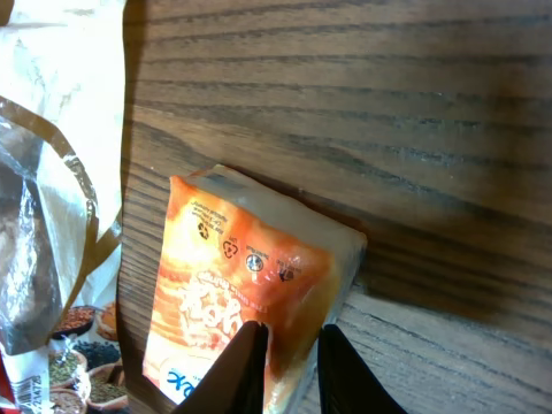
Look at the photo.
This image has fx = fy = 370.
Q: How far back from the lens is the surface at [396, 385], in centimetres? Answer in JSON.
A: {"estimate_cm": 11.0}
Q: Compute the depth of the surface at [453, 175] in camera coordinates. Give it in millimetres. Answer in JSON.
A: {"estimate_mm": 88}
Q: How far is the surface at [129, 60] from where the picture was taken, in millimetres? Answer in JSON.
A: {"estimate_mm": 128}
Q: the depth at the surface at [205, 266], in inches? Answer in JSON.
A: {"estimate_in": 4.0}
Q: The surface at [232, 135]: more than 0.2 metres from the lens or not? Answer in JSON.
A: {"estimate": false}
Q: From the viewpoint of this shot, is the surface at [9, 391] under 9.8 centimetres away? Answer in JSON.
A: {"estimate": false}
